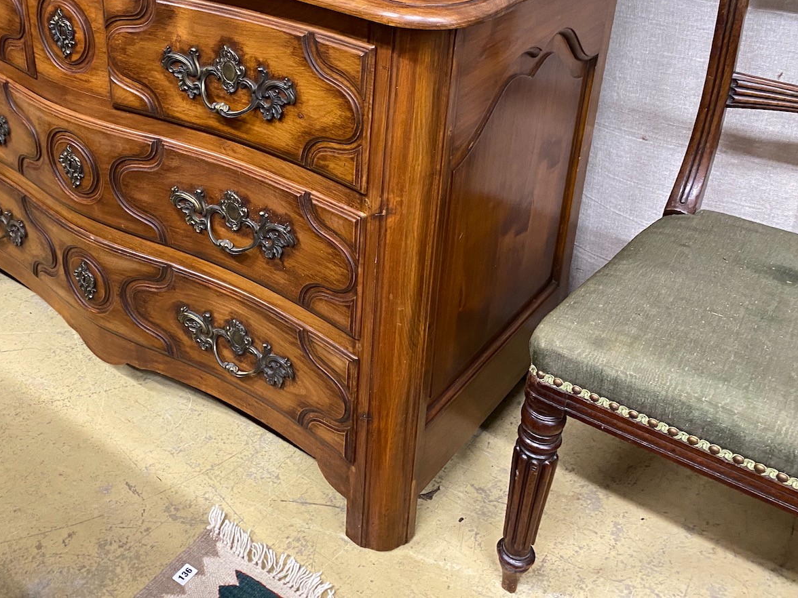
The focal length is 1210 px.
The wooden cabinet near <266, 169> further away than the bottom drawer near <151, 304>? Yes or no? no
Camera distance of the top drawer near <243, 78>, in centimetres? approx. 161.9 centimetres
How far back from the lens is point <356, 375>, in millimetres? approx. 1694 millimetres
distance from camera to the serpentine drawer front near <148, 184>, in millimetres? approx. 1830 millimetres
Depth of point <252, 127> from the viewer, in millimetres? approx. 1647 millimetres
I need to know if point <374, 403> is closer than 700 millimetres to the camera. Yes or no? no
